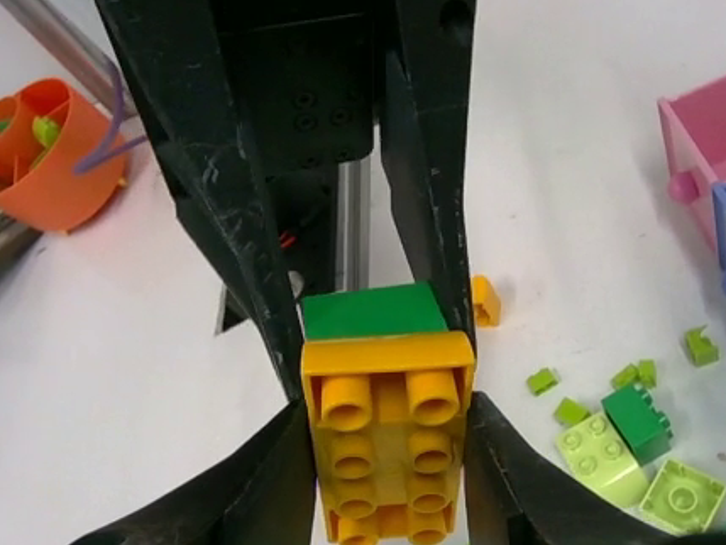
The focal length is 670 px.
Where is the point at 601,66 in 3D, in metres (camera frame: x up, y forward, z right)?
(0.162, 0.525, 0.188)

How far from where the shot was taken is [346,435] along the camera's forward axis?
13.2 centimetres

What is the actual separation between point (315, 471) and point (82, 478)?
1.561ft

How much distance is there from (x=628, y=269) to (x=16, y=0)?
644 millimetres

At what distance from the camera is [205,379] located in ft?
1.758

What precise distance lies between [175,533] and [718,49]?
0.530 metres

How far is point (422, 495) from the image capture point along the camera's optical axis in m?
0.140

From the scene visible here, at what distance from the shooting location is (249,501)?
0.285 ft

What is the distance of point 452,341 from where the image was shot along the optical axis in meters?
0.128

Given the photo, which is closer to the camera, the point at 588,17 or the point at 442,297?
the point at 442,297

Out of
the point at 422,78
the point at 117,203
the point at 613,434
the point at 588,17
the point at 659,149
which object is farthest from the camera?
the point at 117,203

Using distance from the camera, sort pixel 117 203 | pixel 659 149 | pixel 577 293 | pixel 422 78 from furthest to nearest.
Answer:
pixel 117 203 → pixel 659 149 → pixel 577 293 → pixel 422 78

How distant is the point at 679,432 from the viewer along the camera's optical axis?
0.344 m

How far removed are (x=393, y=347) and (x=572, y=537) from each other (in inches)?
2.50

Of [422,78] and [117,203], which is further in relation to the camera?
[117,203]

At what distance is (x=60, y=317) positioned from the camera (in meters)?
0.688

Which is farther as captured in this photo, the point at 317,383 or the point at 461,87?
the point at 461,87

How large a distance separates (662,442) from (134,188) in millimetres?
612

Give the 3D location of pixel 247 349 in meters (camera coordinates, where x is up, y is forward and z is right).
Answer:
(-0.061, 0.532, -0.090)

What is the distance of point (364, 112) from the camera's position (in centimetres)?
19.1

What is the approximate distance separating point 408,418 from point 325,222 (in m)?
0.435

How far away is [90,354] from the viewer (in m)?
0.629

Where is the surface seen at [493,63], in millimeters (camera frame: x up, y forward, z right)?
(181, 588, 114)
